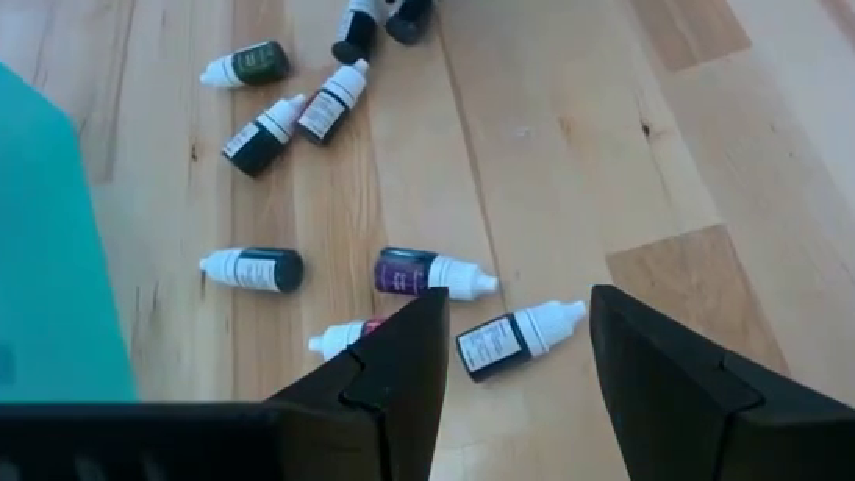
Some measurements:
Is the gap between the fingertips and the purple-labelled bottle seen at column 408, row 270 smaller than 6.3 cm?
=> No
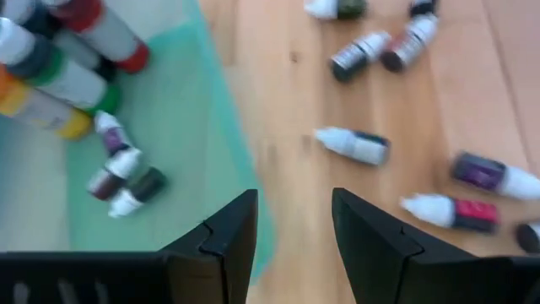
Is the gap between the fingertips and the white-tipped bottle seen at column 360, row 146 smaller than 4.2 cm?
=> No
